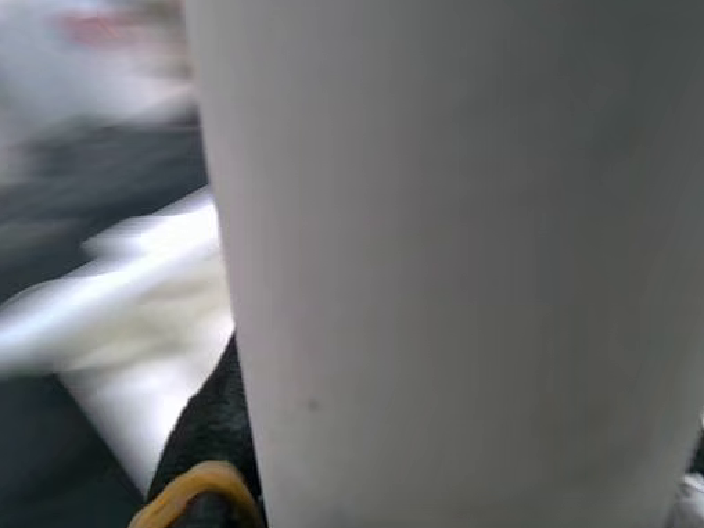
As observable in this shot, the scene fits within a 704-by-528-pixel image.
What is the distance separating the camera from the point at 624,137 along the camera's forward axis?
0.141 feet

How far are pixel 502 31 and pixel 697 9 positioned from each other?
14mm

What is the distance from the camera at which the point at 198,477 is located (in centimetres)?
6.2

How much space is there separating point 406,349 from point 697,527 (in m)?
0.042

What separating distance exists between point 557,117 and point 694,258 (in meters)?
0.019

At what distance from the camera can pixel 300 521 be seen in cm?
6.2

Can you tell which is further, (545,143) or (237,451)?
(237,451)

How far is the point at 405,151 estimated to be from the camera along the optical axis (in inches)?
1.81

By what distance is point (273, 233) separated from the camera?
55 mm

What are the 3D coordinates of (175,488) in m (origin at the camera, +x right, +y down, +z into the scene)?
(-0.020, 0.025, 0.062)

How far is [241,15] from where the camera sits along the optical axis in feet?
0.160

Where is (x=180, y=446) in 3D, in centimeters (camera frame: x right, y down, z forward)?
(-2.1, 2.2, 6.7)

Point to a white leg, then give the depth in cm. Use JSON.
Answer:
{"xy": [473, 254], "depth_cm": 4.8}

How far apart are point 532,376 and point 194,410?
0.043m

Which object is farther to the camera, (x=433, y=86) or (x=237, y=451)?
(x=237, y=451)

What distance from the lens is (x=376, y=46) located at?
0.043 metres

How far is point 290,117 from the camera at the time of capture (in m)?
0.049
